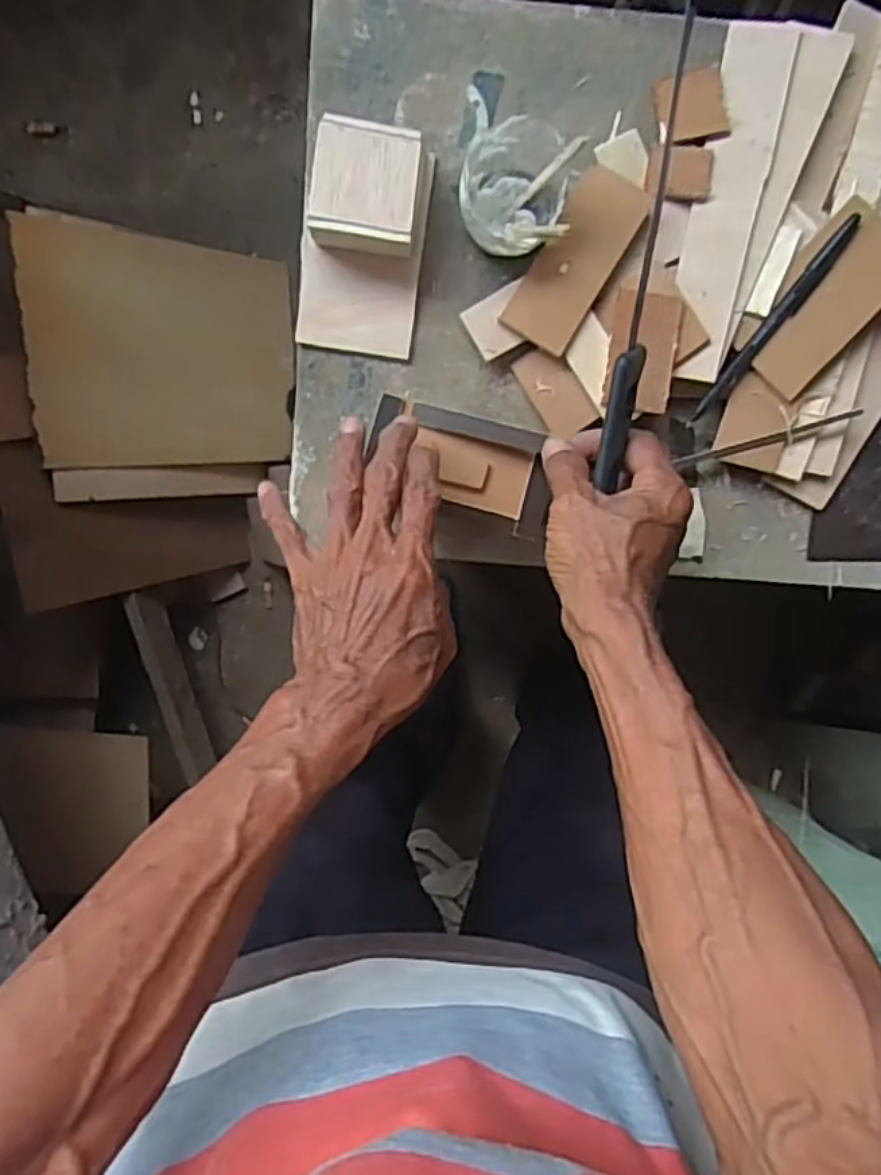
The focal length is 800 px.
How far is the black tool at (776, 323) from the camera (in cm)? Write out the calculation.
Edges: (860, 217), (691, 424)
Real size parallel to the image plane: about 16.6 cm
Apparent size = sqrt((860 - 691)^2 + (424 - 217)^2) = 267 px
Distance = focal length * real size / apparent size = 800 * 16.6 / 267 = 49.7 cm
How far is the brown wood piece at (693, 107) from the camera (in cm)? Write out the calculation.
Edges: (690, 69), (703, 140)
Real size parallel to the image plane: about 4.5 cm
Apparent size = sqrt((703 - 690)^2 + (140 - 69)^2) = 72 px
Distance = focal length * real size / apparent size = 800 * 4.5 / 72 = 50.0 cm
